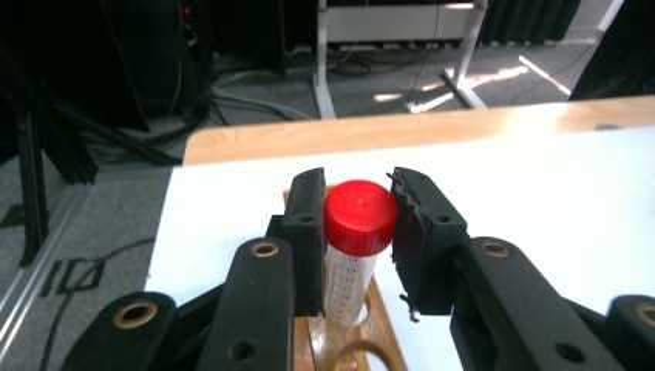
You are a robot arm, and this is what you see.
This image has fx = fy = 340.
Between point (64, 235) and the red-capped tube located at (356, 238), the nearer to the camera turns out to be the red-capped tube located at (356, 238).
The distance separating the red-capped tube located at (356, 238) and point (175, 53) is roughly 53.2 in.
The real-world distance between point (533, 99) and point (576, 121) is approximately 58.5 in.
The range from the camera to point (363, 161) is 13.9 in.
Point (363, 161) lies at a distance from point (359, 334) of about 9.2 in.
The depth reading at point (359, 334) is 5.3 in.
